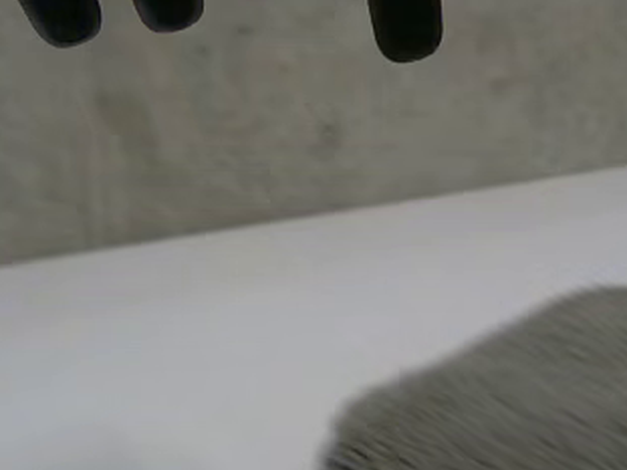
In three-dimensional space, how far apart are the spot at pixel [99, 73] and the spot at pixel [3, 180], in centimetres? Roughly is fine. Around 11 cm
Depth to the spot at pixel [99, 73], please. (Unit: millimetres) Around 626 mm
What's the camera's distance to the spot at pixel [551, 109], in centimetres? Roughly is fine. Around 84 cm
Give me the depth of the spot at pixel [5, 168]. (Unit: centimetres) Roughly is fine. Around 61 cm
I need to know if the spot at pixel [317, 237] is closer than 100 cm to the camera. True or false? True
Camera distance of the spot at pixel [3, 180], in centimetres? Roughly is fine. Around 61 cm
